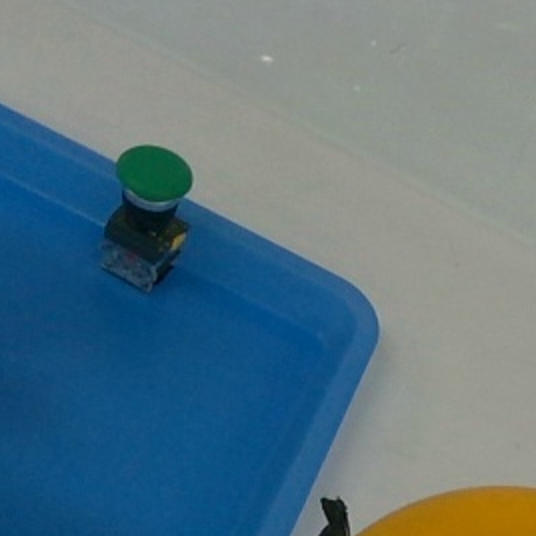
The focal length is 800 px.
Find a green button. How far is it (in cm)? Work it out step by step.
Position in the image: (157, 175)
Edges: (123, 154), (183, 194)
Apparent size = sqrt((183 - 123)^2 + (194 - 154)^2) = 72 px
Physical size: about 3.6 cm
Depth = focal length * physical size / apparent size = 800 * 3.6 / 72 = 40.0 cm
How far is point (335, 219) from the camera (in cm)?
54.9
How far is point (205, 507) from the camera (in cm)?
38.5
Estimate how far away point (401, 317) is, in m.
0.515
